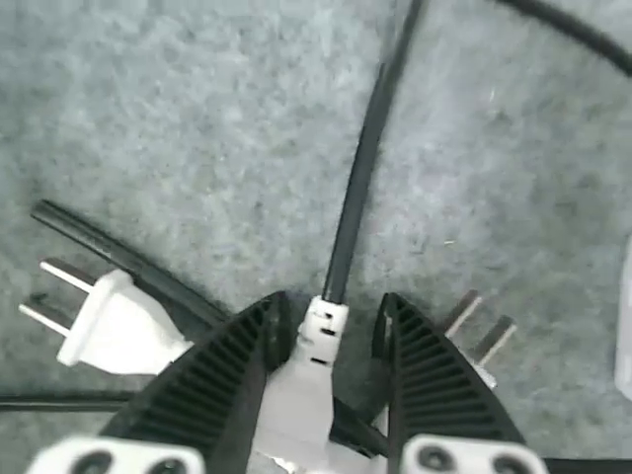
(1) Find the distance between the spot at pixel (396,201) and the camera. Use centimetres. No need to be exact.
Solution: 12 centimetres
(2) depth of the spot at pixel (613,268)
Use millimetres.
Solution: 126 millimetres
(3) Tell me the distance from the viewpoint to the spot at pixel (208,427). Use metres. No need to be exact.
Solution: 0.08 metres
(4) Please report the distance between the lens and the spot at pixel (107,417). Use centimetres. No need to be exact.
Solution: 12 centimetres
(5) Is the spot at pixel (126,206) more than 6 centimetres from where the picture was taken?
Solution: yep
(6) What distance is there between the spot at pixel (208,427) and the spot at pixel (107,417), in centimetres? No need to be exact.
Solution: 6 centimetres
